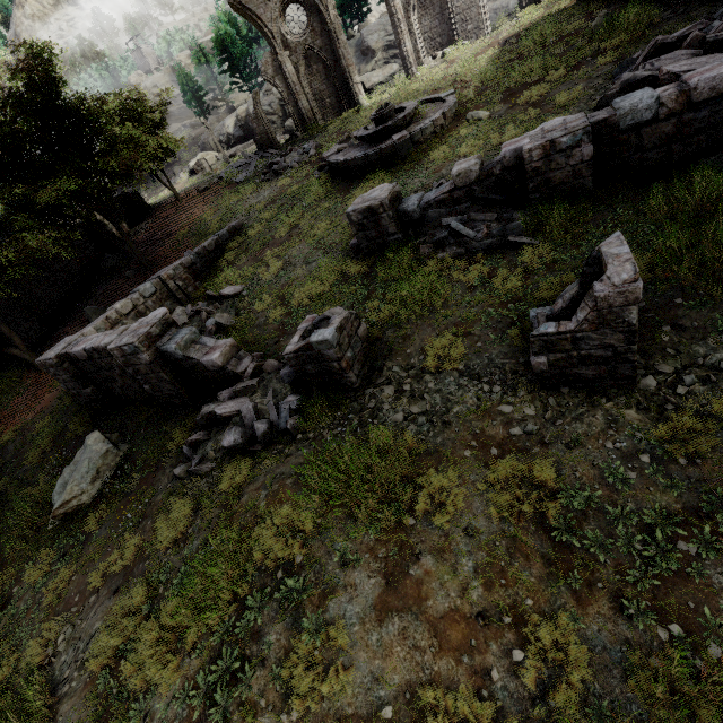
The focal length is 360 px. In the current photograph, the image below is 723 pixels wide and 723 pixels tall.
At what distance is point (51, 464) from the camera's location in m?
11.9

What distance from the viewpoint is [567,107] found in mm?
11180

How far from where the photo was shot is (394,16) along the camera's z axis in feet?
72.8

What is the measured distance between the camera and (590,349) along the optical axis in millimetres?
5176

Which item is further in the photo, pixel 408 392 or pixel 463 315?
pixel 463 315

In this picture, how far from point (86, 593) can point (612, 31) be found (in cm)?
2248

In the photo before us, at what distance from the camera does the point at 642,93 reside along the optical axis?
7305 mm

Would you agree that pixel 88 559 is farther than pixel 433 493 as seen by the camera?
Yes

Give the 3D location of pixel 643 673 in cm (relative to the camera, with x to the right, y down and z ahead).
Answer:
(279, 310, 358)

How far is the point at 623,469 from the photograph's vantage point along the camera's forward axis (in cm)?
479

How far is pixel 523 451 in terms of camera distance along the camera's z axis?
5.39 metres

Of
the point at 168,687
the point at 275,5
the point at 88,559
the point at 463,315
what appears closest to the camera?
the point at 168,687

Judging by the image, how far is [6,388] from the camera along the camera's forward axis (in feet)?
58.4

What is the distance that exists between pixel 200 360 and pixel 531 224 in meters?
8.62

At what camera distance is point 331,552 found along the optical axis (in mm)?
5047

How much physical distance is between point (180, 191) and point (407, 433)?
3888 cm

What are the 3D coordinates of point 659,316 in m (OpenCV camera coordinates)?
(4.82, -0.72, 5.86)

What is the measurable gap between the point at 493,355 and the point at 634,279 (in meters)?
2.68

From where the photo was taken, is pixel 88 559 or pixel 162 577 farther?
pixel 88 559

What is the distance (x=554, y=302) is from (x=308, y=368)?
196 inches

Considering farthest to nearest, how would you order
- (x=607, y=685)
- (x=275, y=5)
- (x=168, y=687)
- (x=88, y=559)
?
(x=275, y=5) → (x=88, y=559) → (x=168, y=687) → (x=607, y=685)

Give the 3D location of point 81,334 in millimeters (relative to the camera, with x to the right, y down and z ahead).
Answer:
(-9305, -884, 12031)

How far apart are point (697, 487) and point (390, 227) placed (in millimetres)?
8465
